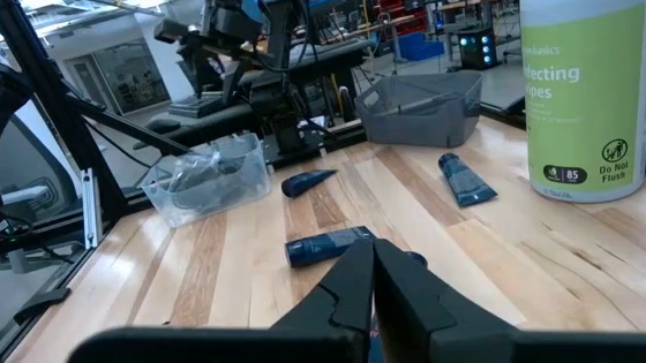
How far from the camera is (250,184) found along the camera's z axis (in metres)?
0.632

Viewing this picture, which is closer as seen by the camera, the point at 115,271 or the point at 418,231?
the point at 418,231

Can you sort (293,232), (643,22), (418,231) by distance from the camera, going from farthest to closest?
1. (293,232)
2. (418,231)
3. (643,22)

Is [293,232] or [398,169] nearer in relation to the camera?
[293,232]

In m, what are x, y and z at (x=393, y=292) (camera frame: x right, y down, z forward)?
(0.015, 0.023, 0.077)

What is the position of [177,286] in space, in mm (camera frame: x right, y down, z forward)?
(-177, 128, 459)

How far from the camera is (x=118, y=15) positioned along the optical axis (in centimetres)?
460.1

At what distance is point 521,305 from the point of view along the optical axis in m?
0.288

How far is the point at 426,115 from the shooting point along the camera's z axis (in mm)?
608

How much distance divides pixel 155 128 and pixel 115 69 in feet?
14.438

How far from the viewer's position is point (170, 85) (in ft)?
15.759

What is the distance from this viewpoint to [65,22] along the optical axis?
14.726 feet

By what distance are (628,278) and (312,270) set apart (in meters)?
0.286

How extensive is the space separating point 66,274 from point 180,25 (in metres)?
0.403

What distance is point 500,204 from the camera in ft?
1.396

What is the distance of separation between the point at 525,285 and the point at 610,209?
0.145 meters

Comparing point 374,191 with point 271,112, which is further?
point 271,112

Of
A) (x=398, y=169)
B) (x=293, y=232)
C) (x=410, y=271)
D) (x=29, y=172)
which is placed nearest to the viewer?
(x=410, y=271)

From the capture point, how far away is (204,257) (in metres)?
0.506

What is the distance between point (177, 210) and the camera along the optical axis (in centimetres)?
61.5

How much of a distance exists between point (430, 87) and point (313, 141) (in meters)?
0.250

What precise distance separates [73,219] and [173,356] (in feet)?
2.801

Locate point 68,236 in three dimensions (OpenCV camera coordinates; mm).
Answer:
(-500, 109, 749)
